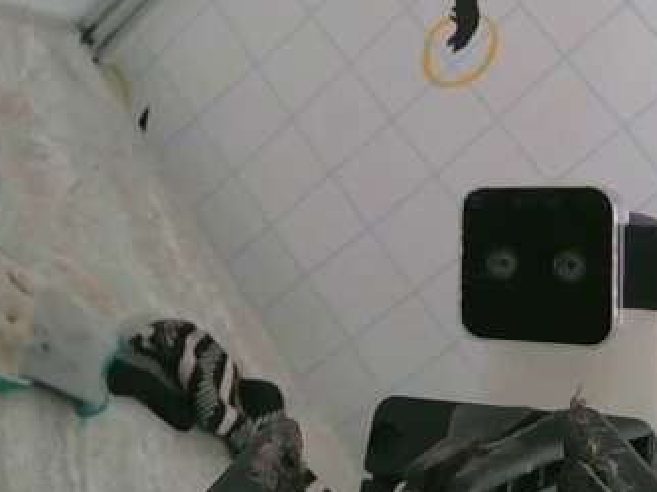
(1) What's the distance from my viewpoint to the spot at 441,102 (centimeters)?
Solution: The camera is 75.7 cm from the spot at 441,102.
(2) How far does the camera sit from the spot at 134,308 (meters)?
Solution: Somewhere near 0.640 m.
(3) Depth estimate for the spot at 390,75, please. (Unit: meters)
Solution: About 0.778 m.
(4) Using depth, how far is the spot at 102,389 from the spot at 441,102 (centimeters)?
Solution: It comes to 40.4 cm.
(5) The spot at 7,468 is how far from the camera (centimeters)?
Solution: Roughly 47.6 cm.
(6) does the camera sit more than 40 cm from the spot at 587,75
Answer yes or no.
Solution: yes
